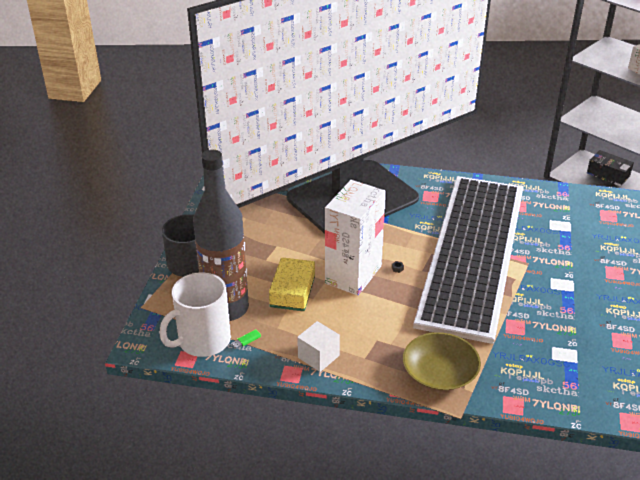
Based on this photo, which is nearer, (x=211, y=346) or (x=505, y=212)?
(x=211, y=346)

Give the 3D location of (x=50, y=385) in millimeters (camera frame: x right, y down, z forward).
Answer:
(-695, 375, 2257)

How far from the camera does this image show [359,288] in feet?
4.855

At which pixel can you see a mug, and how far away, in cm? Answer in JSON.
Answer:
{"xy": [199, 323], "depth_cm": 133.1}

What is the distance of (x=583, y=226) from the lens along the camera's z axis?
163.5 centimetres

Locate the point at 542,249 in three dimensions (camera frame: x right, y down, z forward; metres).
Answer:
(0.402, 0.017, 1.582)

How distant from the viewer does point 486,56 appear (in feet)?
12.062

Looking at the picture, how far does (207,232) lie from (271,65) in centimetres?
29.8

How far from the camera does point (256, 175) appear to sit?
4.976ft

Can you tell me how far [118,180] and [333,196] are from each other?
1.471 m

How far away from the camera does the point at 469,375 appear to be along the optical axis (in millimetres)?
1328

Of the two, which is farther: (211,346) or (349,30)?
(349,30)

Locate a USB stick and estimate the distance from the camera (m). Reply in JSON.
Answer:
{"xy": [246, 339], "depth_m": 1.394}

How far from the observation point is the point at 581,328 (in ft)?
4.674

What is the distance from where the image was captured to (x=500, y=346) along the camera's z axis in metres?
1.393

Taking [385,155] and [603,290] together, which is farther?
[385,155]

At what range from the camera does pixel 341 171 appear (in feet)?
5.423

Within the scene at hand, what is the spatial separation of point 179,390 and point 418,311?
99.8 centimetres

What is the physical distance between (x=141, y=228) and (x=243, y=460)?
3.187 ft
